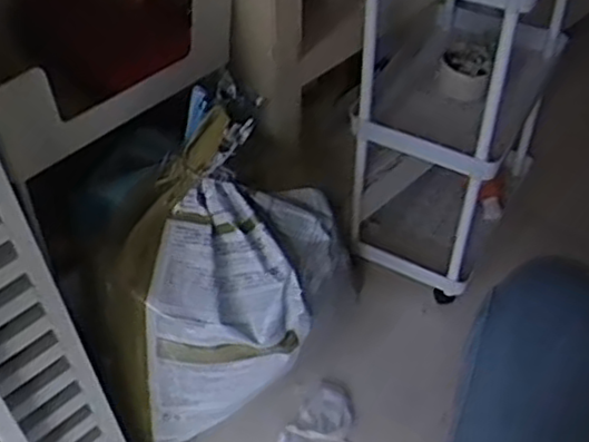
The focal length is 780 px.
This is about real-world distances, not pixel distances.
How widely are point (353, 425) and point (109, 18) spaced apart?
64.8 centimetres

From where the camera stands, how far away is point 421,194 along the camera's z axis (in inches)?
49.85

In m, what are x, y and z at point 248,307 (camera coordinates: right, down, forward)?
(-0.053, 0.101, 0.912)

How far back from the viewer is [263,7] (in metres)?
1.037

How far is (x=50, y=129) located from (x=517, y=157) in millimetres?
814

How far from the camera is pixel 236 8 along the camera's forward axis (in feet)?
3.392

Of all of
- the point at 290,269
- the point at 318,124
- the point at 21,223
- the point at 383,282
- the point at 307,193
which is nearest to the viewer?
the point at 21,223

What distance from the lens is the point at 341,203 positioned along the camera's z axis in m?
1.225

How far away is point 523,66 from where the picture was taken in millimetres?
1157

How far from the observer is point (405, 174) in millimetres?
1216

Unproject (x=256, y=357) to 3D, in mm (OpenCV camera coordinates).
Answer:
(-46, 166, 945)

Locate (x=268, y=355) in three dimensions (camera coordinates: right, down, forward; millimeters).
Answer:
(-31, 163, 946)

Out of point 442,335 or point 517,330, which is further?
point 442,335

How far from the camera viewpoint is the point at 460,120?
3.737ft

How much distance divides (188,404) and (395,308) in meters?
0.403

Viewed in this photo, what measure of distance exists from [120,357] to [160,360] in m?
0.082

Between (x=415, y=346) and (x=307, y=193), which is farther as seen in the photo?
(x=415, y=346)

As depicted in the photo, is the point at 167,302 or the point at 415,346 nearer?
the point at 167,302

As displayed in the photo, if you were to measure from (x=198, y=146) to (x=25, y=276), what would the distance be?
0.771ft

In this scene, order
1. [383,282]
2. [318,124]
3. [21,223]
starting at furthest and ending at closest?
[318,124]
[383,282]
[21,223]

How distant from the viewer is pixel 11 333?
76.2cm

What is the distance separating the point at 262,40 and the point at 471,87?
29.8cm

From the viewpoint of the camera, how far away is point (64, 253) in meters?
1.004
